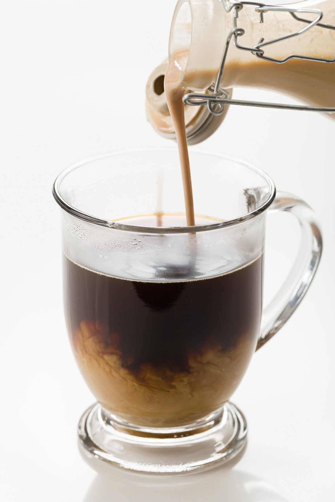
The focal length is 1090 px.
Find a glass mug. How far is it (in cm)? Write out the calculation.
Position in the image: (171, 301)
Opposite edges: (158, 470), (176, 151)
Apparent span = √((176 − 158)² + (470 − 151)²) = 320 px
Real span ≈ 12.9 cm
Depth = focal length × real span ÷ apparent span = 1090 × 12.9 ÷ 320 = 43.9 cm
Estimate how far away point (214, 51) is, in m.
0.41
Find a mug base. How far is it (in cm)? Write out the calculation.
Position in the image: (162, 443)
Opposite edges: (79, 444), (245, 441)
Apparent span = √((245 − 79)² + (444 − 441)²) = 166 px
Real span ≈ 7.0 cm
Depth = focal length × real span ÷ apparent span = 1090 × 7.0 ÷ 166 = 46.0 cm
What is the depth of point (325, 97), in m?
0.43
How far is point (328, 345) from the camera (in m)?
0.54
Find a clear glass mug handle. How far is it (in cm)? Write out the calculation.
Position in the image: (298, 268)
Opposite edges: (256, 350), (307, 205)
Apparent span = √((307 − 256)² + (350 − 205)²) = 154 px
Real span ≈ 6.8 cm
Depth = focal length × real span ÷ apparent span = 1090 × 6.8 ÷ 154 = 48.1 cm
